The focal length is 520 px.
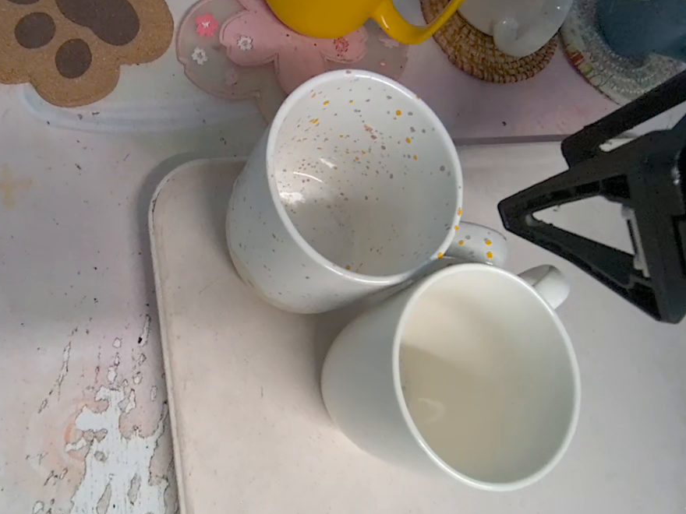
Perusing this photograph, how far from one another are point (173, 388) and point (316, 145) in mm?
142

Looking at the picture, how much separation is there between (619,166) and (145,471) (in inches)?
9.42

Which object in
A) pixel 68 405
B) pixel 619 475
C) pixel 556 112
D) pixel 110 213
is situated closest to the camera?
pixel 68 405

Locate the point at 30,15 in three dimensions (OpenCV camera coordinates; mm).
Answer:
(-179, -131, 271)

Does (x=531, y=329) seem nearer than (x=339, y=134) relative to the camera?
Yes

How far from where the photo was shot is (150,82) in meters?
0.294

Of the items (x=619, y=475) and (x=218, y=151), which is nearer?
(x=218, y=151)

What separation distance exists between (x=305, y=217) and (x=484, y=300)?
0.363ft

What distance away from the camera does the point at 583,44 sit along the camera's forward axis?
42.7 centimetres

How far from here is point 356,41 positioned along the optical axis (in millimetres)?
362

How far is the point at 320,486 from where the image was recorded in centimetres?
28.4

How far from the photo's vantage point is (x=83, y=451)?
238 mm

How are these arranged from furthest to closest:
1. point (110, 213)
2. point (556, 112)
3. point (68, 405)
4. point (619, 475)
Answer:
point (556, 112) → point (619, 475) → point (110, 213) → point (68, 405)

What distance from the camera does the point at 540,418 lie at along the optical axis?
0.243 metres

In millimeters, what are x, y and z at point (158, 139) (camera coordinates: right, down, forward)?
(-108, -63, 289)

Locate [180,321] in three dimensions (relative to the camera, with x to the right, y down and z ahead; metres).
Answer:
(-0.089, 0.033, 0.271)

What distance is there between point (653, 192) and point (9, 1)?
1.047ft

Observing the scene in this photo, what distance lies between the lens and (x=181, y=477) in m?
0.247

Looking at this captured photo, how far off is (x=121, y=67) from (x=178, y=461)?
0.689 feet

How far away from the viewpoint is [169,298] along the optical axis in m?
0.271

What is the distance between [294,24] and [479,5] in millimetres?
126

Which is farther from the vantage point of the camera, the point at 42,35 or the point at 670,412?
the point at 670,412

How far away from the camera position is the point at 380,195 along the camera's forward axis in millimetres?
290
